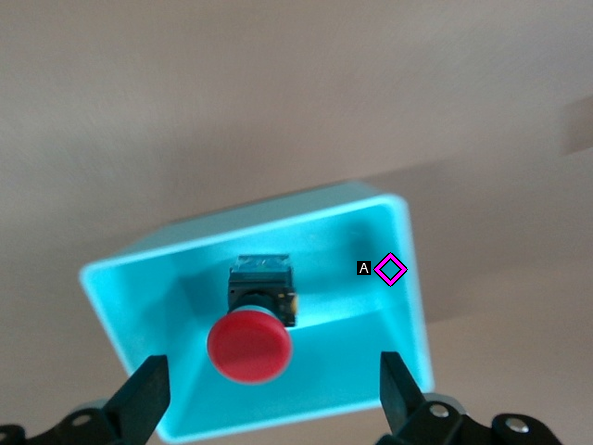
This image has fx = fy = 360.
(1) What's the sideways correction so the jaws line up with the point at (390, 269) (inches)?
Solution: 2.3 in right
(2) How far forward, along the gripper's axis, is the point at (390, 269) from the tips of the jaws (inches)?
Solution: 1.1 in
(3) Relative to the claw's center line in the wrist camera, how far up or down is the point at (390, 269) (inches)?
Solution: 1.5 in up
